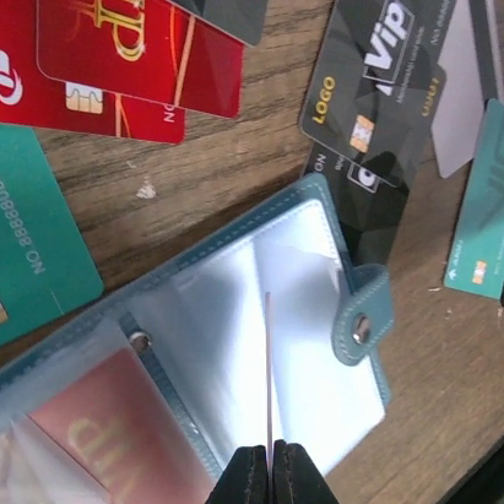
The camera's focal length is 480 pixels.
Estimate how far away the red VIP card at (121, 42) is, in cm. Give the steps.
True span ≈ 5.3 cm
Edges: (37, 23), (240, 69)
Span in pixels = √((240 - 37)² + (69 - 23)²) = 208 px
Depth = focal length · true span / span in pixels = 480 · 5.3 / 208 = 12.2 cm
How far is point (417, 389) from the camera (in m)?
0.223
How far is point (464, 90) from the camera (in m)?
0.199
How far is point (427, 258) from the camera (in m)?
0.207
